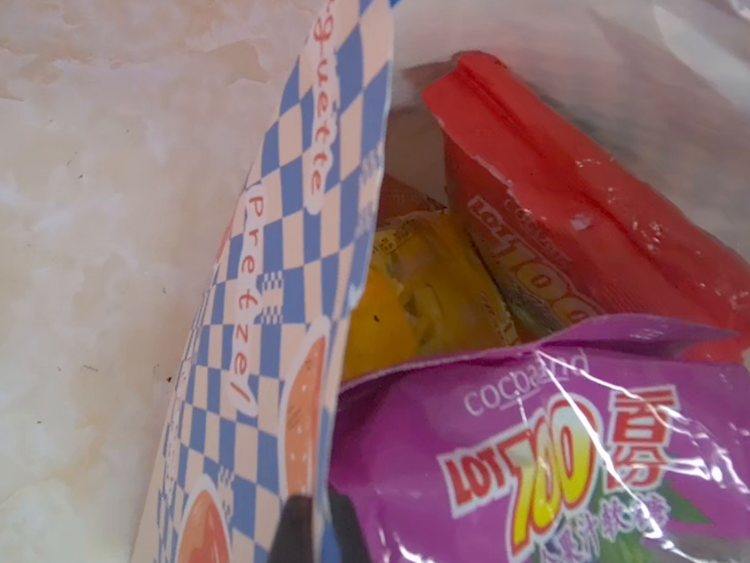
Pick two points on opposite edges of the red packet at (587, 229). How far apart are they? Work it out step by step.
Physical span ≈ 6.8 cm
Edge pixels: (520, 312), (632, 175)
Apparent span = √((632 − 520)² + (312 − 175)²) = 177 px
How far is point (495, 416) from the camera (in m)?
0.135
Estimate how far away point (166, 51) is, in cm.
35.0
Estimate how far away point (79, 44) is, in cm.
33.4
